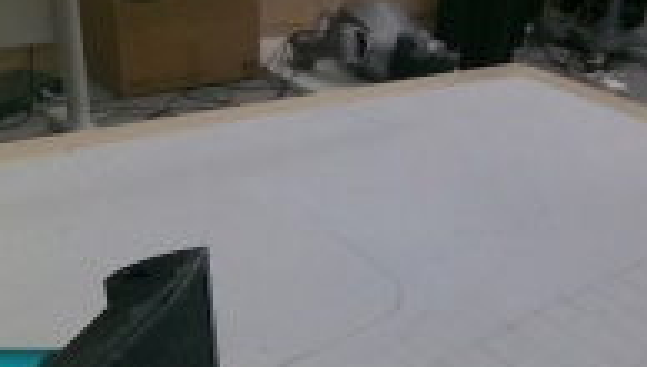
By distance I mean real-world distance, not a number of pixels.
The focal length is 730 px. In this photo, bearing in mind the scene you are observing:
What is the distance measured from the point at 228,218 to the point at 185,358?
0.287 m

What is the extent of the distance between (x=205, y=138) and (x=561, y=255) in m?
0.232

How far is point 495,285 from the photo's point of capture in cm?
32.6

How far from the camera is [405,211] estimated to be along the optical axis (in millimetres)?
390

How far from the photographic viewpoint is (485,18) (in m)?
1.500

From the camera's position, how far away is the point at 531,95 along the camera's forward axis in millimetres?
603

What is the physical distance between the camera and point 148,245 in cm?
34.6

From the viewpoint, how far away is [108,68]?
2500 mm

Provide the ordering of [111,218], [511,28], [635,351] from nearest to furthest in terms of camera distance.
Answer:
[635,351]
[111,218]
[511,28]

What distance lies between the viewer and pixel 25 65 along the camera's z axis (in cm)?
235.8

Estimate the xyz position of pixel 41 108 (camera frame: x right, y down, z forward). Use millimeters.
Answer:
(-816, -213, 2277)

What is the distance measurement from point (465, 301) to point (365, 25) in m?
2.421

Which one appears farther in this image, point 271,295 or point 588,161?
point 588,161

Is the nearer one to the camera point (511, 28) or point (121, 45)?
point (511, 28)

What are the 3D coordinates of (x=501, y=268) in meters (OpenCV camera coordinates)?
(0.087, 0.041, 0.341)

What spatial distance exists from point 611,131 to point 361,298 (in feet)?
1.026

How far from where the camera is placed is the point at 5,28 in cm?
189.0

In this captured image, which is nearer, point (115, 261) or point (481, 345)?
point (481, 345)

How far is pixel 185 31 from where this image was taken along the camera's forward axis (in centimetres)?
251.5

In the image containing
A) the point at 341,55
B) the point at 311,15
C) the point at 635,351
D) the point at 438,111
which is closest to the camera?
the point at 635,351

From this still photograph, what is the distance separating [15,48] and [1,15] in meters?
0.486

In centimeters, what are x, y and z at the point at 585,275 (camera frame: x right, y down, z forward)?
(12.8, 4.4, 33.8)

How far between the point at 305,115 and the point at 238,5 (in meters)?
2.160
